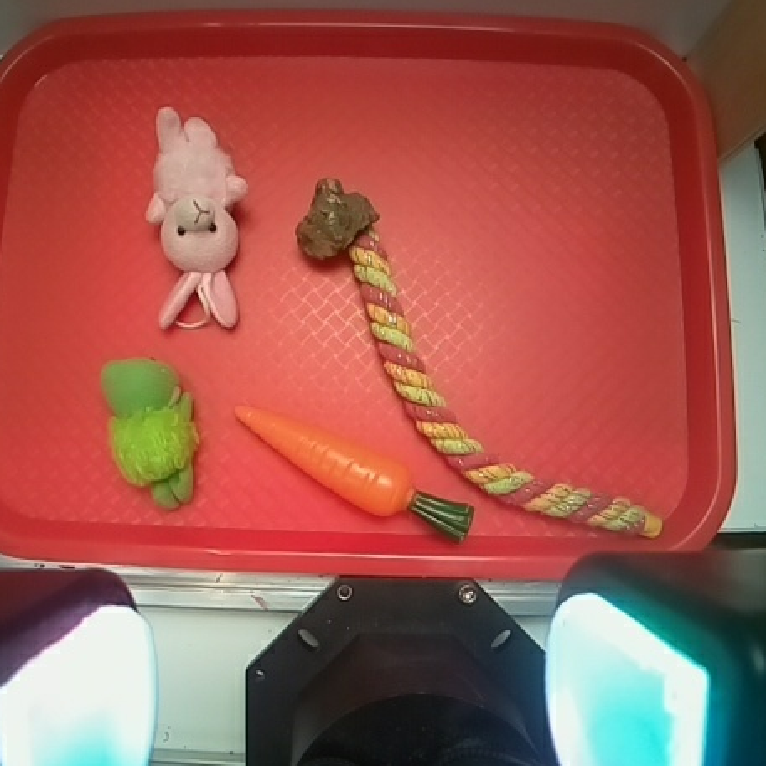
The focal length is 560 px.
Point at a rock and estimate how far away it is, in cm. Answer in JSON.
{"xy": [336, 220], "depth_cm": 28.4}
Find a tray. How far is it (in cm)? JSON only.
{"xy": [572, 200], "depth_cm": 31.5}
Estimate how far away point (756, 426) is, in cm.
30.8
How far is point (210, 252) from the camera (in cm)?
29.5
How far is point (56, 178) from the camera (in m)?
0.33
